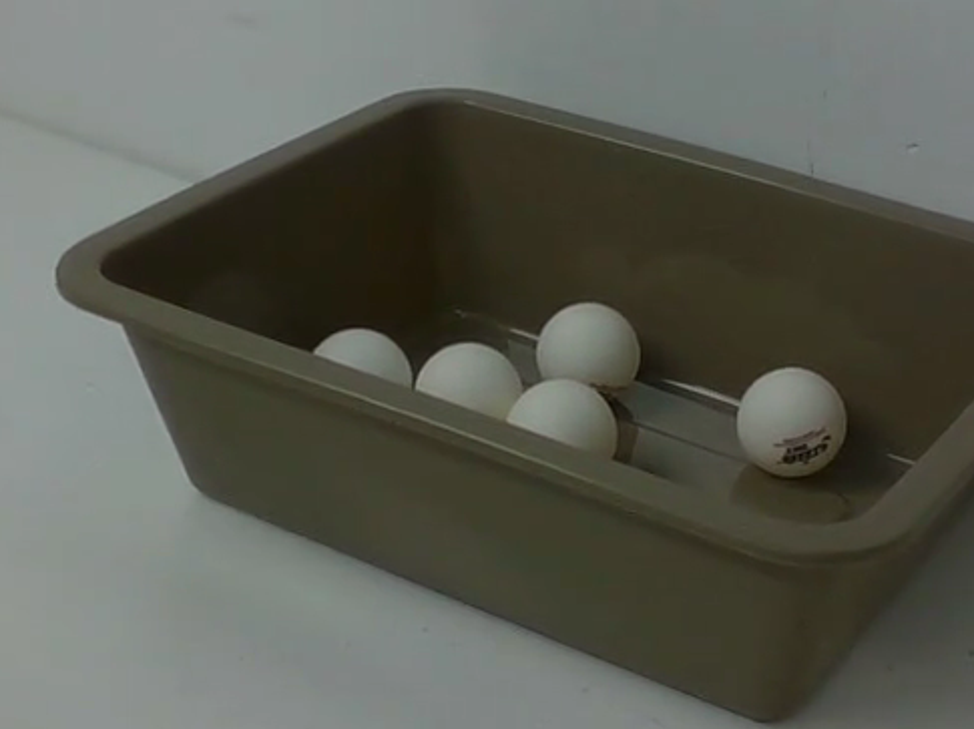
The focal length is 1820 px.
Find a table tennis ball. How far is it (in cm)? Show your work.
Location: (788, 410)
Opposite edges: (738, 422), (846, 422)
Apparent span = 846 - 738 = 108 px
Physical span: about 3.9 cm
Depth = focal length * physical span / apparent span = 1820 * 3.9 / 108 = 65.7 cm
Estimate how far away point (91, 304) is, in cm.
60.5
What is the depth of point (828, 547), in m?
0.486
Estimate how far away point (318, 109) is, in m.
0.823
